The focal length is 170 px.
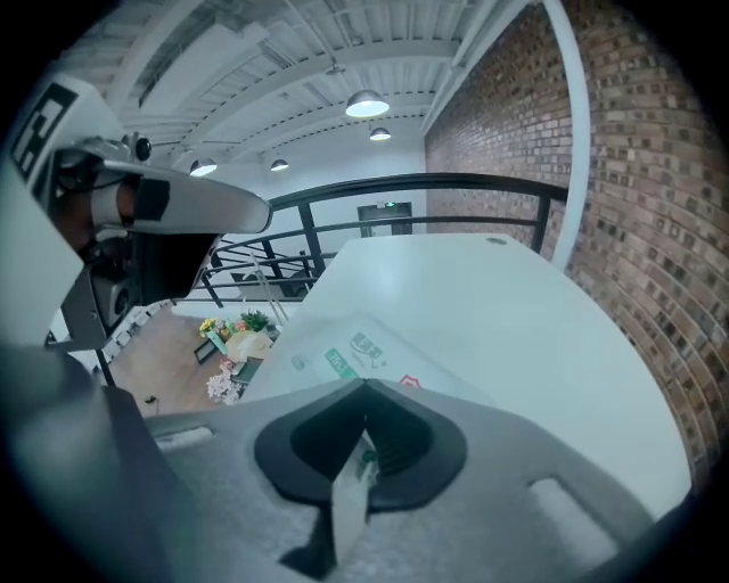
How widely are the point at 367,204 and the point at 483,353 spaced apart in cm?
648.3

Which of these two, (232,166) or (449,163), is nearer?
(449,163)

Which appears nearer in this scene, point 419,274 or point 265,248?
point 419,274

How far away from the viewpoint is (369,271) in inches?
15.47

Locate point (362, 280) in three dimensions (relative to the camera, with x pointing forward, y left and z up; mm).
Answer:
(365, 4, 25)

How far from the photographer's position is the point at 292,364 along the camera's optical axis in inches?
8.23

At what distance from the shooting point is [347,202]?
18.953 ft

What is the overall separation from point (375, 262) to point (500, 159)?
1931 millimetres

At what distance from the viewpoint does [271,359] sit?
221mm

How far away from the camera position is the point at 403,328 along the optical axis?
23.5cm

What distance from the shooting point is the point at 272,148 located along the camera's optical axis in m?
4.652

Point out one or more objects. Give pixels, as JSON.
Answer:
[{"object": "pack", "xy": [353, 355]}]

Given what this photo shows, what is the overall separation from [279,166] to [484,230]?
5.272 meters

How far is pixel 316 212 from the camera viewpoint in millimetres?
6039

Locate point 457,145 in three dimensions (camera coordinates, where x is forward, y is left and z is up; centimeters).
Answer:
(208.9, -151.3, 240.5)

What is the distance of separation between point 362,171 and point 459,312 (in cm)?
640.1

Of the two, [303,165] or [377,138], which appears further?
[303,165]

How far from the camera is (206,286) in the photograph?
147.1 centimetres
